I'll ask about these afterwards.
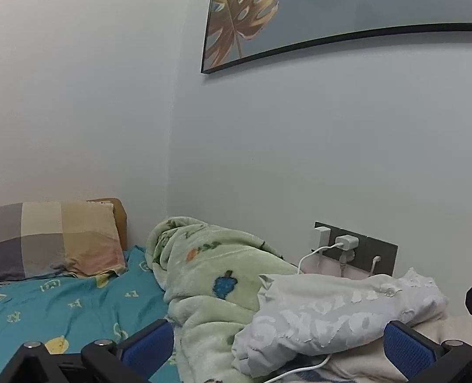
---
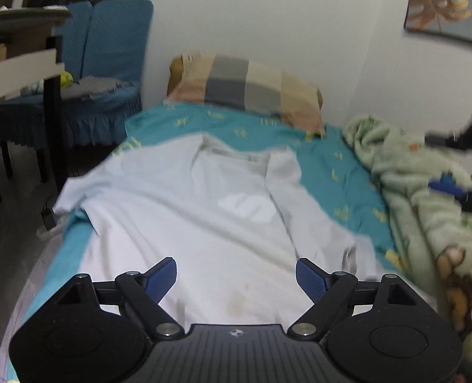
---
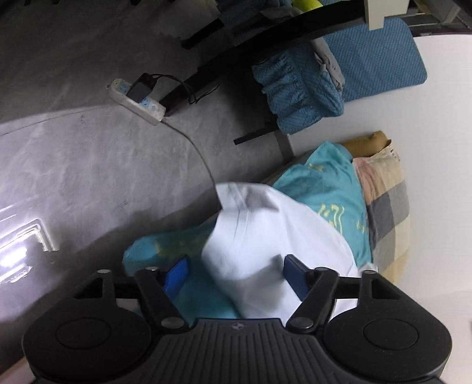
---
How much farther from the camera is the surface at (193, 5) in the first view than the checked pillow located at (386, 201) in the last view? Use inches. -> 28.4 inches.
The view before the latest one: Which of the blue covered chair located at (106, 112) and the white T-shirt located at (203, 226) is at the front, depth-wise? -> The white T-shirt.
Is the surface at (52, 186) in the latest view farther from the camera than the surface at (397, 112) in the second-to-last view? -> No.
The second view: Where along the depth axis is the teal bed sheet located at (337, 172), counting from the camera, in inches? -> 26.4 inches.
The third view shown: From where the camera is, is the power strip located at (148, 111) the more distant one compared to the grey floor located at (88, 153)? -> Yes.
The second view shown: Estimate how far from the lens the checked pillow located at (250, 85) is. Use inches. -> 38.4 inches.
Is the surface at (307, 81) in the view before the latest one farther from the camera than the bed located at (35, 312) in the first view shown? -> Yes.
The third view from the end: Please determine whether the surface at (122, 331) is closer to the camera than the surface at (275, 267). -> No.
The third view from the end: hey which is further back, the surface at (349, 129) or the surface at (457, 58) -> The surface at (349, 129).
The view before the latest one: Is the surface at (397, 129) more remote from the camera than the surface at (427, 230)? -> Yes.
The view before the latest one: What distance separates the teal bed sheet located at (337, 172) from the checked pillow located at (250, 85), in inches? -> 22.6 inches.
